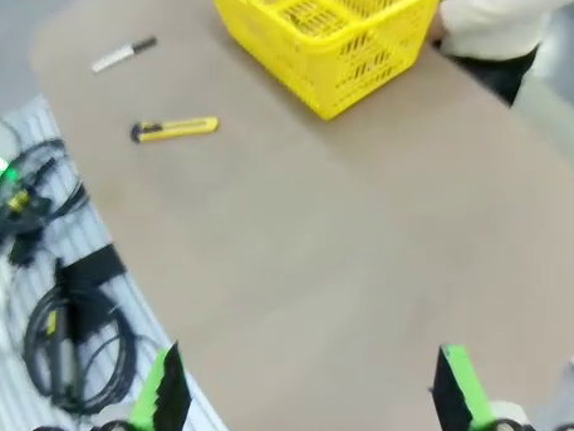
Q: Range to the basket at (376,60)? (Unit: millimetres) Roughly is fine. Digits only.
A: 592
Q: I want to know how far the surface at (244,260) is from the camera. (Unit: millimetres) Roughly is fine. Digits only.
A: 585
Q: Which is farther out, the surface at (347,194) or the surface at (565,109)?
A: surface at (565,109)
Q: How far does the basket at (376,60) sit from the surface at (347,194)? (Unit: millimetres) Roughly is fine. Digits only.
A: 188
